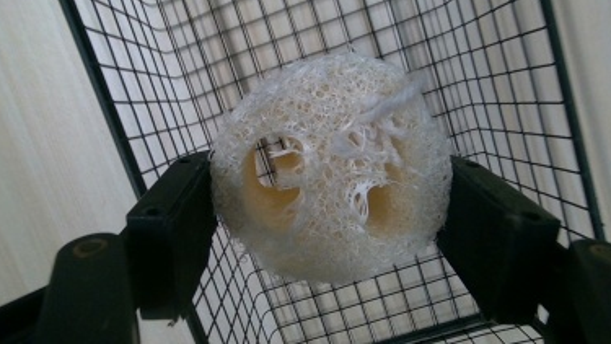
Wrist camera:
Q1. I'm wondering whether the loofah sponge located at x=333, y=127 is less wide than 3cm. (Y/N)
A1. N

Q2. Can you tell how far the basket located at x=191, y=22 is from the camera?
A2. 19.0cm

